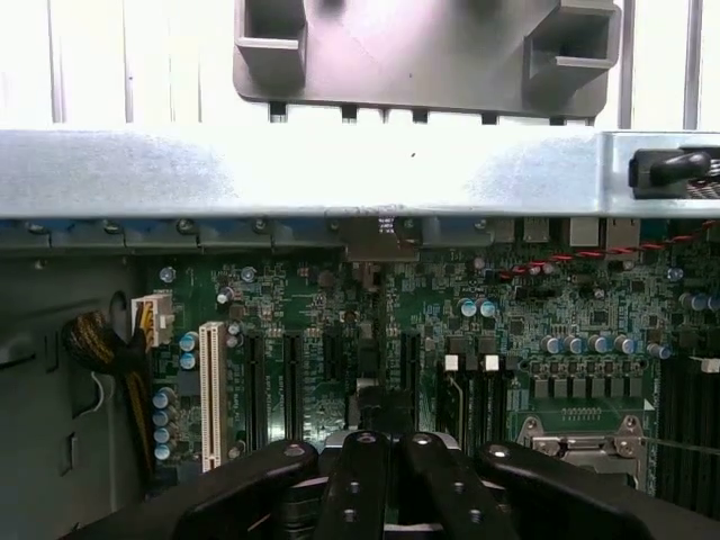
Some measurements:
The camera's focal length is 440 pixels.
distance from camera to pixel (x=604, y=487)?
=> Approximately 8.7 cm.
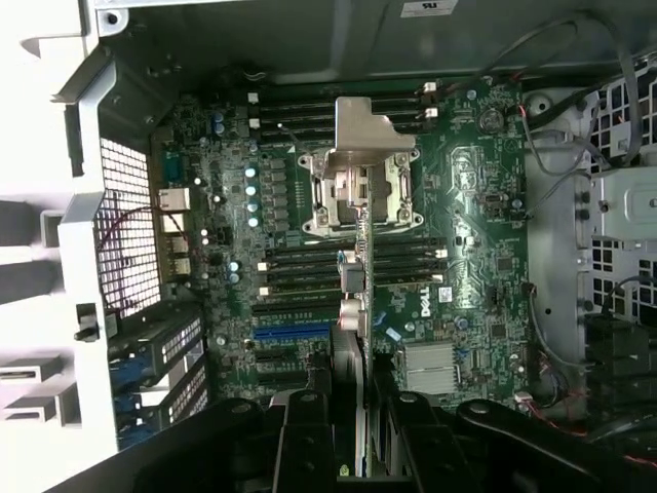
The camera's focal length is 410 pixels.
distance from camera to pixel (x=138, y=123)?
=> Approximately 26.4 cm.
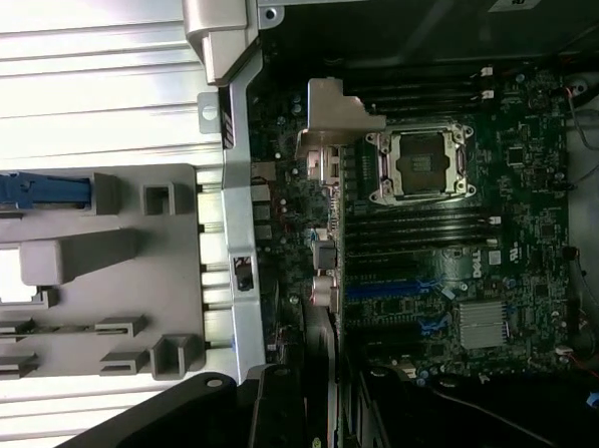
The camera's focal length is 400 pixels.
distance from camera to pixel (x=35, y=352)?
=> Approximately 39.0 cm.
